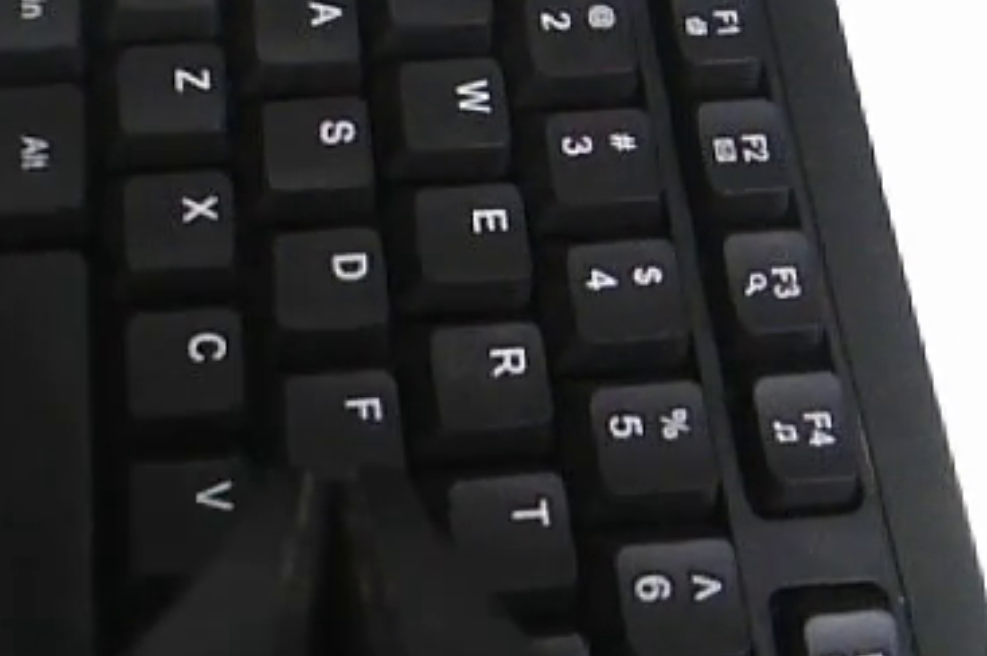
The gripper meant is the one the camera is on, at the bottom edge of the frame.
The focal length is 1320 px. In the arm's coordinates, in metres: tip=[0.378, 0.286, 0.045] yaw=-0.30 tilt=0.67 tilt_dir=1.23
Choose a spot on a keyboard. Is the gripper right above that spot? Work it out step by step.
Keyboard: pixel (334, 114)
Where the gripper would land: (308, 647)
Error right in the picture ≈ 0.003 m
Error up in the picture ≈ 0.069 m
Picture right, in the arm's axes = (cos(yaw), sin(yaw)) = (cos(-0.30), sin(-0.30)) = (0.955, -0.296)
Picture up, in the arm's axes = (-sin(yaw), cos(yaw)) = (0.296, 0.955)
Move = error right · picture right + error up · picture up = 0.003 · (0.955, -0.296) + 0.069 · (0.296, 0.955) = (0.023, 0.065) m
New position = tip + move = (0.378, 0.286) + (0.023, 0.065) = (0.401, 0.351) m
Length of the move = √(0.023² + 0.065²) = 0.069 m
Lined up (within 0.02 m)? 0.069 ≥ 0.02, so no
